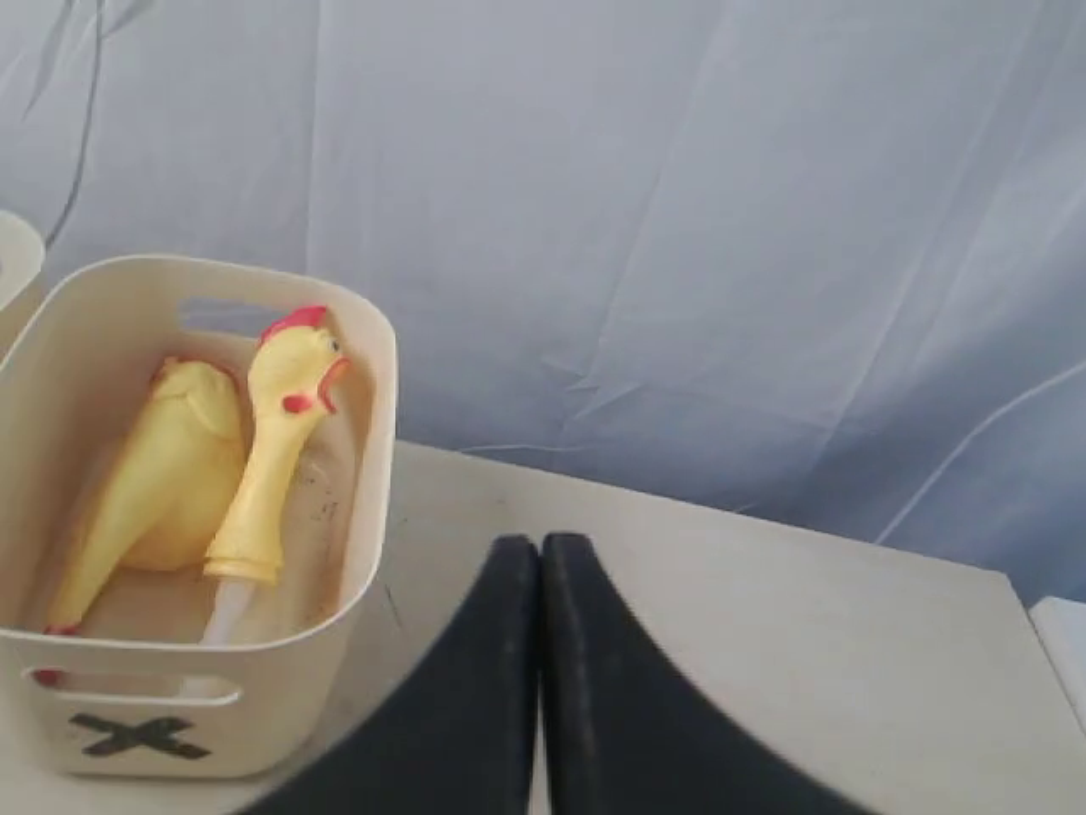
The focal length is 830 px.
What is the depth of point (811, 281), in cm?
65.1
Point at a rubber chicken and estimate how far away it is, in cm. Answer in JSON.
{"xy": [156, 510], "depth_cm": 43.8}
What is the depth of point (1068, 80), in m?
0.538
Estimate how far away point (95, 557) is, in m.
0.410
